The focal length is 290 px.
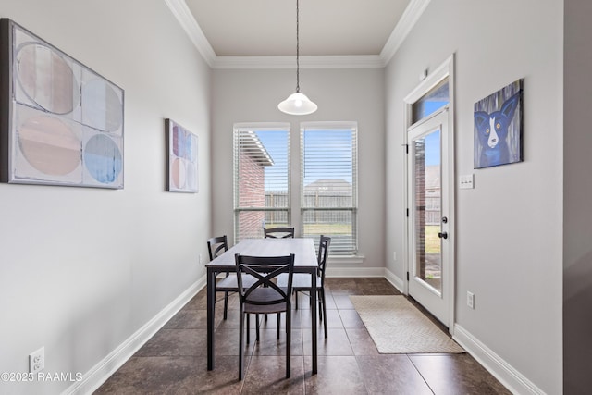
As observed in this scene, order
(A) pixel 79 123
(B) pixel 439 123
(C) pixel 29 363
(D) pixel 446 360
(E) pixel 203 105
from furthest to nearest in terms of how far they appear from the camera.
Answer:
(E) pixel 203 105 → (B) pixel 439 123 → (D) pixel 446 360 → (A) pixel 79 123 → (C) pixel 29 363

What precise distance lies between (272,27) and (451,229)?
10.2ft

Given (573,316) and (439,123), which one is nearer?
(573,316)

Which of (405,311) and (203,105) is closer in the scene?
(405,311)

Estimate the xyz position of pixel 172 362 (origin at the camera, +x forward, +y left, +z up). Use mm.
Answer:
(2203, 941, -1254)

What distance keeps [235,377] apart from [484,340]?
184 centimetres

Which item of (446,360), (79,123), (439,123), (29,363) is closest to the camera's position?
(29,363)

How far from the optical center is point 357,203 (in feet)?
14.7

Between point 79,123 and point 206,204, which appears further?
point 206,204

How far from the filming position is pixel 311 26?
11.8ft

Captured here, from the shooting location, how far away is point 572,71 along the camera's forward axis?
1.50 meters

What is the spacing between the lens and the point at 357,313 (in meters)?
3.10

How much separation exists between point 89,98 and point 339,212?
137 inches

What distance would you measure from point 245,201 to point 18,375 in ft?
10.8

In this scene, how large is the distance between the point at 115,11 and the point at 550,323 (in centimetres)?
347

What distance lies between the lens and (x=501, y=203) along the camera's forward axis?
197cm

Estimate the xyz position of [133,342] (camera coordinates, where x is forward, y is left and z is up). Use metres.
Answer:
(2.34, 1.31, -1.17)

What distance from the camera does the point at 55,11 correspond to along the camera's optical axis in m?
1.61

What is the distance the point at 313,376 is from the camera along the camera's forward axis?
201 cm

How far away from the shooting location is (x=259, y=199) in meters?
4.55

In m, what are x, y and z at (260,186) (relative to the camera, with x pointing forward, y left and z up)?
(4.55, 0.56, 0.17)

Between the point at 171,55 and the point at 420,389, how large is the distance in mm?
3714

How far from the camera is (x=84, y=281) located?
1.81 m
